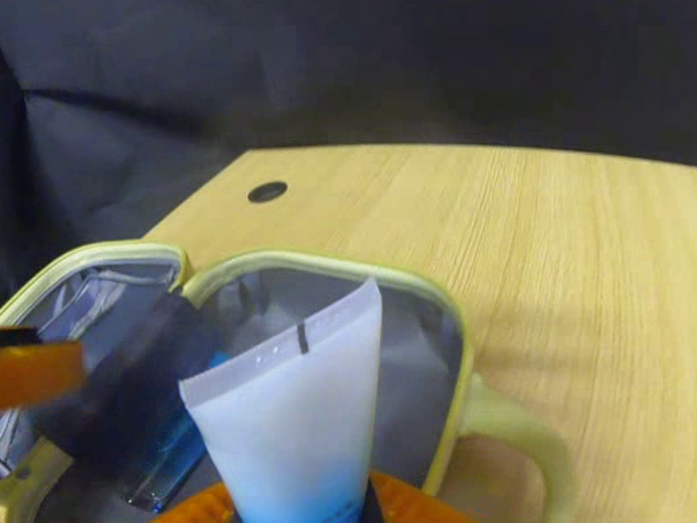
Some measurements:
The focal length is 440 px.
**Which is farther from the spot the photo was taken from, the point at (x=557, y=280) or the point at (x=312, y=496)?**
The point at (x=557, y=280).

**How much is the distance from the point at (x=32, y=306) to the point at (x=312, y=496)?**
35.3 cm.

**How far is the point at (x=537, y=309) from where the picture was taken?**
27.7 cm.

**what is distance of the point at (x=58, y=51) to the camera**
46.0 cm.

**If I'm looking through this camera, how far away is the point at (x=32, y=306)?**
30.9 cm.

**What distance is the point at (x=396, y=22) from the camera at?**
36.3 cm.

